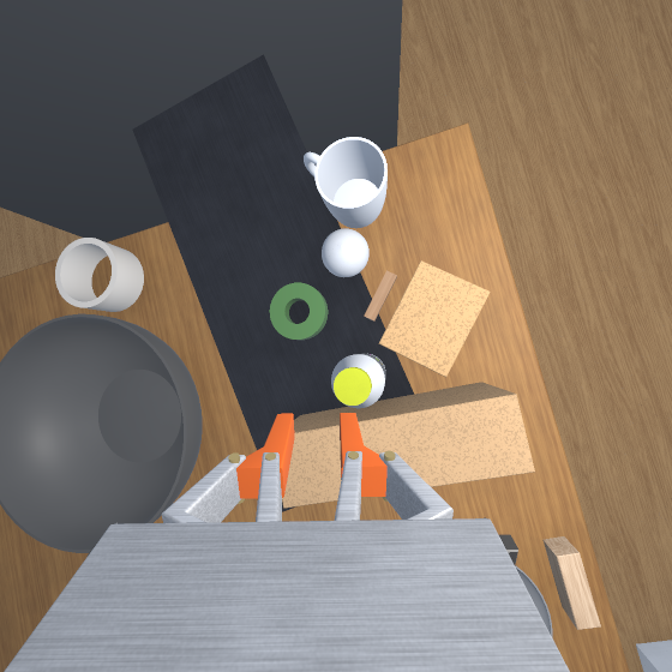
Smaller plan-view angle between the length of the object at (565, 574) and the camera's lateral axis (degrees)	76°
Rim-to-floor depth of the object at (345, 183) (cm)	7cm
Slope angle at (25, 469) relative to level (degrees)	72°
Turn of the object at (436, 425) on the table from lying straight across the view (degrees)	12°
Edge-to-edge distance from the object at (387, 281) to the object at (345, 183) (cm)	6cm
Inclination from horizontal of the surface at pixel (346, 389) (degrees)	0°
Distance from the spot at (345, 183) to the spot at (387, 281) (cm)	14cm
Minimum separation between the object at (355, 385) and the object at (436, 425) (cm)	1cm
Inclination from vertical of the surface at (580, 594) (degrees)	90°
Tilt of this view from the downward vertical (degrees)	9°
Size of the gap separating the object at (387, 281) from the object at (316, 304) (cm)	5cm
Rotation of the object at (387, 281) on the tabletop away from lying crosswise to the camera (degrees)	63°
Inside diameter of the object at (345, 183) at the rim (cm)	7cm
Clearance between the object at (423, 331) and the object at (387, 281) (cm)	2cm
